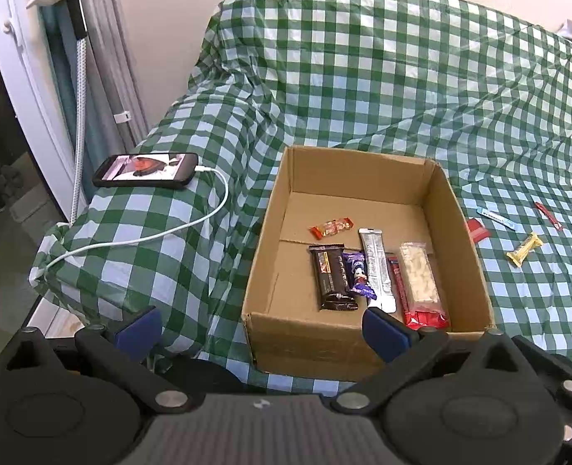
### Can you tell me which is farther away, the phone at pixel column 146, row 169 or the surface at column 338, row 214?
The surface at column 338, row 214

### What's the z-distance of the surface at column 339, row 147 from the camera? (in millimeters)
701 mm

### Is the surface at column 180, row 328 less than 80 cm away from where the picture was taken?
Yes

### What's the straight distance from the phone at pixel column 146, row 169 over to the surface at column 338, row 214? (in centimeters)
32.4 cm

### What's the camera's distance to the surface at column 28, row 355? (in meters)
0.066 m

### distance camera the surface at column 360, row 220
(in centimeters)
52.5 cm

